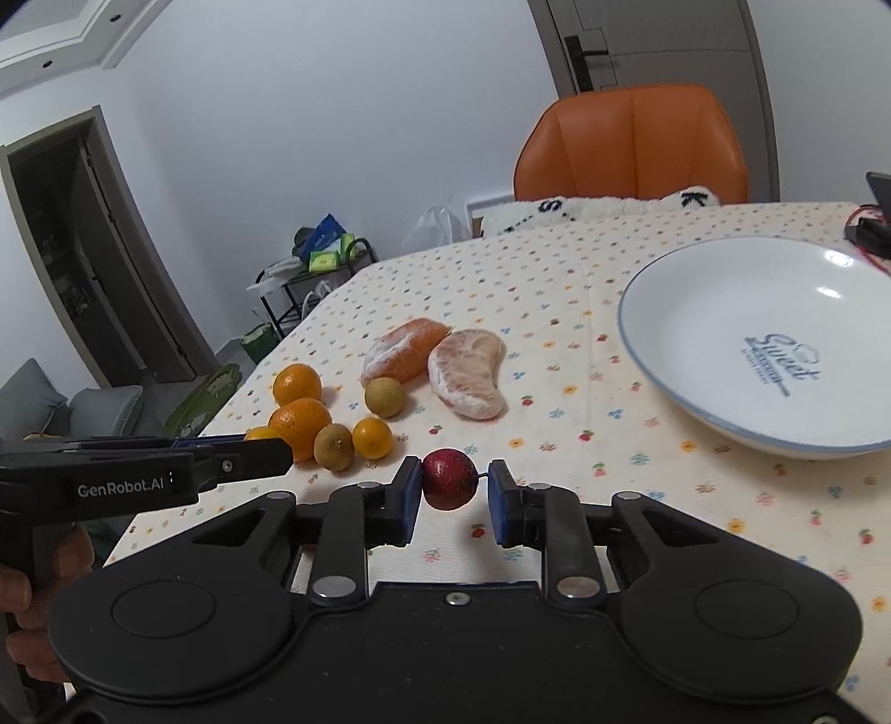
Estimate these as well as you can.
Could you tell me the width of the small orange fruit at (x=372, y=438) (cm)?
2.3 cm
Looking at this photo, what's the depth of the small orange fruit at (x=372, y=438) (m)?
0.232 m
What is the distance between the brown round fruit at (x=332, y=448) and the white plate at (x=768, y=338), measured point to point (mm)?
273 mm
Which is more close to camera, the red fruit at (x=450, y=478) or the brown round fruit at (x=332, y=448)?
The red fruit
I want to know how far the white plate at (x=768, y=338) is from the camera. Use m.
0.205 m
